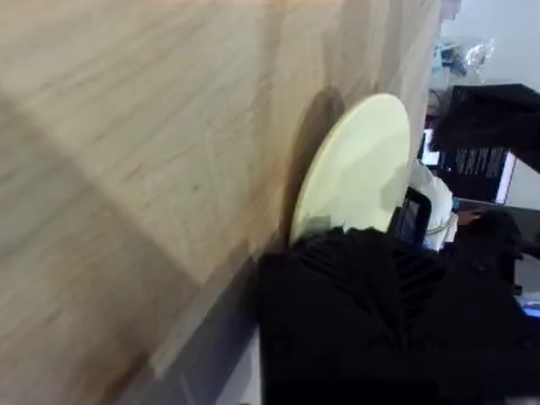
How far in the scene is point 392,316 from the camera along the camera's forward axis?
144 millimetres

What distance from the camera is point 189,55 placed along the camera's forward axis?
100 mm

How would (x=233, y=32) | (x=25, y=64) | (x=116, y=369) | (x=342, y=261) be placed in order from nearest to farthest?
(x=25, y=64) < (x=116, y=369) < (x=233, y=32) < (x=342, y=261)

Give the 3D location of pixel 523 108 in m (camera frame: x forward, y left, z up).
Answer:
(0.302, -0.180, 0.067)

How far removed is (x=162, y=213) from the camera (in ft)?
0.329

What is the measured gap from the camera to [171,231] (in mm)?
105

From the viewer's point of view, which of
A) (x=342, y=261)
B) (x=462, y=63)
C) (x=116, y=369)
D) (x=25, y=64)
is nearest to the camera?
(x=25, y=64)

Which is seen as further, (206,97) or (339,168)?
(339,168)

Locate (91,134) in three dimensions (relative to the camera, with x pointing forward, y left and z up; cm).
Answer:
(7.6, 3.4, 1.3)

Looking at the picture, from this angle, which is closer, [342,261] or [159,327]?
[159,327]

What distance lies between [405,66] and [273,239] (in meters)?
0.383

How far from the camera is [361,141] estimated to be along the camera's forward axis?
20.1 cm

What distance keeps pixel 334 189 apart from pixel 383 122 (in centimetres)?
4.1

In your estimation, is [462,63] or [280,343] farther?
[462,63]

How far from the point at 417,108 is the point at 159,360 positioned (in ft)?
2.303

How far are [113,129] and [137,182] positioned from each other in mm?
14

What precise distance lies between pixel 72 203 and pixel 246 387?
0.437 ft

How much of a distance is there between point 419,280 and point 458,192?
232.3cm

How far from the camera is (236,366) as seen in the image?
0.162 m

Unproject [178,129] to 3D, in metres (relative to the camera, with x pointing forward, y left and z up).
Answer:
(0.100, 0.023, 0.018)

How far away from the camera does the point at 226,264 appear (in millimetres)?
138

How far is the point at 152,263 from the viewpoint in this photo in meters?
0.100

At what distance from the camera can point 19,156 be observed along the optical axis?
63mm
